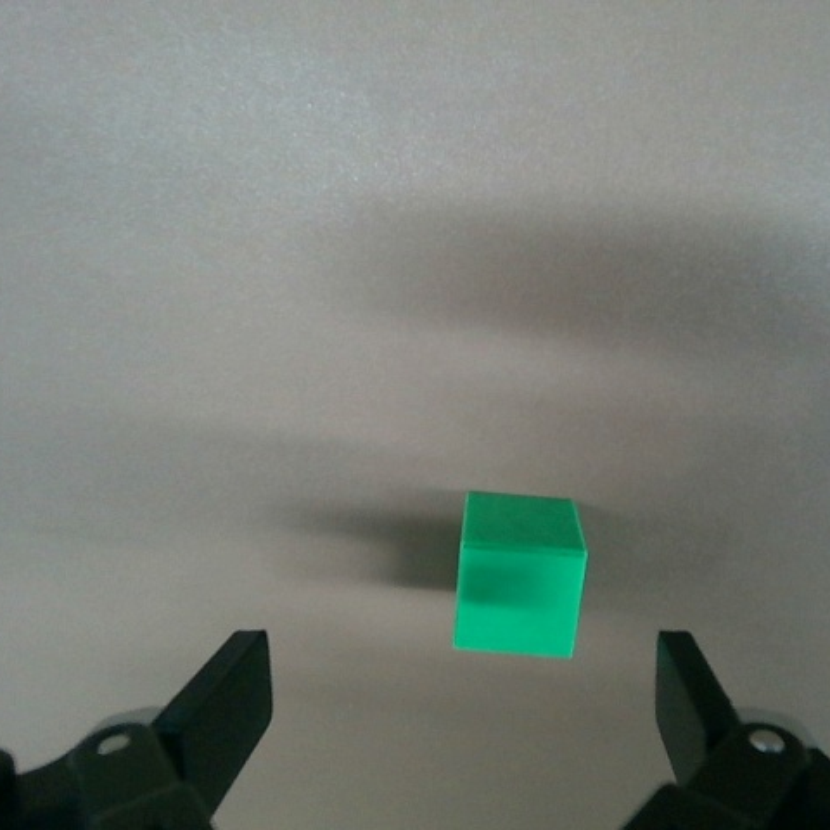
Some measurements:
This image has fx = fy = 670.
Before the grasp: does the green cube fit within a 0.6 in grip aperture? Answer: Nope
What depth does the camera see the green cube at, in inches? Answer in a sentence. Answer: Its depth is about 7.0 in.
